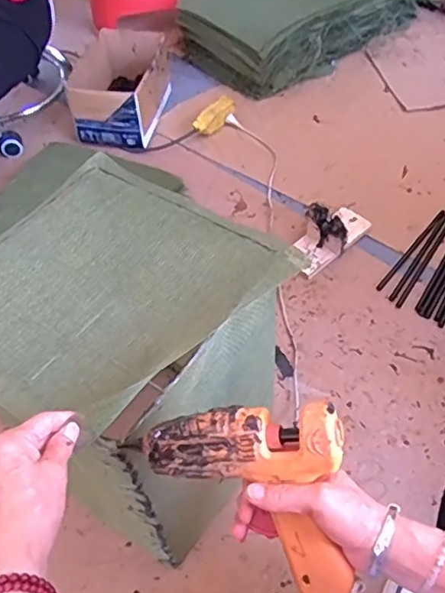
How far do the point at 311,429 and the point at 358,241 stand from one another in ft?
2.684

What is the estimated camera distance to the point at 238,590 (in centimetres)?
77.7

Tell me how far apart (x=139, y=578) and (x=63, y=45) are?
145.7 centimetres

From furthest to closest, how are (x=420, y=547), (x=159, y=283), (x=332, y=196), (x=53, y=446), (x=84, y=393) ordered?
(x=332, y=196) > (x=159, y=283) > (x=84, y=393) > (x=53, y=446) > (x=420, y=547)

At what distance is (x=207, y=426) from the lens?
1.461 feet

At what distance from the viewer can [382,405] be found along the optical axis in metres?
0.950

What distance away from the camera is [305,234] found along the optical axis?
3.878 ft

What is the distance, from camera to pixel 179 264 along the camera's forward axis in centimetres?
62.0

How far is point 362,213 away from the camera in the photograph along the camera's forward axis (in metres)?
1.218

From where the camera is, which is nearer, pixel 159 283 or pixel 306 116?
pixel 159 283

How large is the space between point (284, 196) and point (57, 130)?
60.3 centimetres

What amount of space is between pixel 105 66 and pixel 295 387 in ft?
3.249

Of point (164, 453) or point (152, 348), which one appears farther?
point (152, 348)

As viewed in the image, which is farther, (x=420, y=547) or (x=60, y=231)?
(x=60, y=231)

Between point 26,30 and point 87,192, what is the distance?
74.5 centimetres

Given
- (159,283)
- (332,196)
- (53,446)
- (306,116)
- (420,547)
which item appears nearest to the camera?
(420,547)

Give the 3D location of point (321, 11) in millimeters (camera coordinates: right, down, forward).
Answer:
(240, -679, 1460)

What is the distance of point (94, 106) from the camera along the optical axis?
4.429 feet

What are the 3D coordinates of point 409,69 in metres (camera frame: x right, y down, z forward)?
(0.483, -0.579, 1.538)

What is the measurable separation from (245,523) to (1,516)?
0.183 meters

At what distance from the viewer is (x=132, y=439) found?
1.613 ft

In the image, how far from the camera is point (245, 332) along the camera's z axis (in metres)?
0.637

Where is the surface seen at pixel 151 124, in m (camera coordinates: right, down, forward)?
(-0.165, -0.399, 1.421)
